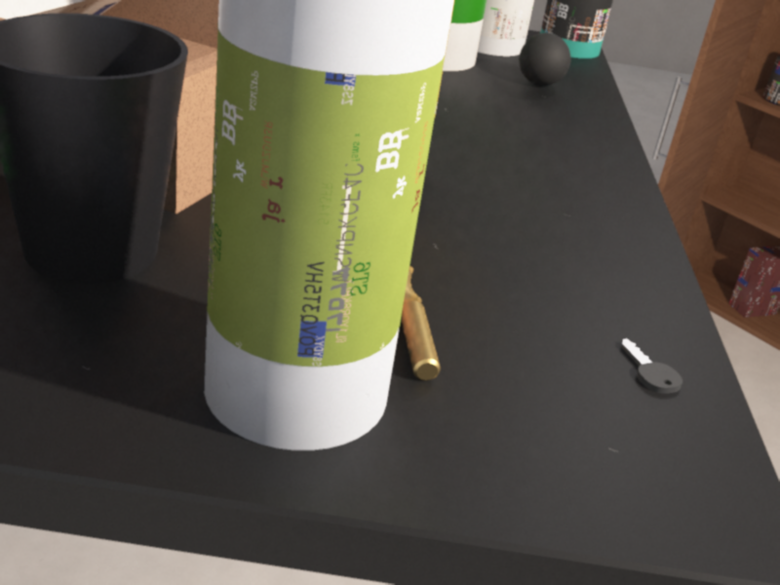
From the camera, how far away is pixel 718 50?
5.799 ft

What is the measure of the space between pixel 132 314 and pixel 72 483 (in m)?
0.107

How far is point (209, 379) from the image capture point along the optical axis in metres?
0.367

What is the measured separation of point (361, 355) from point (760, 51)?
6.246 feet

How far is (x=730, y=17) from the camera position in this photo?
1.746 m

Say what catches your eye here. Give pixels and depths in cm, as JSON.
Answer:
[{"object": "key", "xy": [653, 371], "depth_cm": 43.2}, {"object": "ball", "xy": [544, 58], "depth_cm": 75.6}]

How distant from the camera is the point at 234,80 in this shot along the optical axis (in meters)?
0.295

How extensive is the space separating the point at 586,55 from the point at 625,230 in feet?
1.185

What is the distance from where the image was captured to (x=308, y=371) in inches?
13.35

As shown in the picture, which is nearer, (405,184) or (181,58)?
(405,184)

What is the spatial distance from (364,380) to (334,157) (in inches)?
3.78

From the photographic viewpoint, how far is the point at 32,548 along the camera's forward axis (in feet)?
4.402

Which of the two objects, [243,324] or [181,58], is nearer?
[243,324]

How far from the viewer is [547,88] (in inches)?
30.76

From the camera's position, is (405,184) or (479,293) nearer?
(405,184)

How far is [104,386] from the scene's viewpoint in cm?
37.5

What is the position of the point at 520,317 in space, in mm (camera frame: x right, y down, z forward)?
(65, 12, 463)

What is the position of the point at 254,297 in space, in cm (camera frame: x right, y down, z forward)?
(-4.7, 0.2, 32.7)
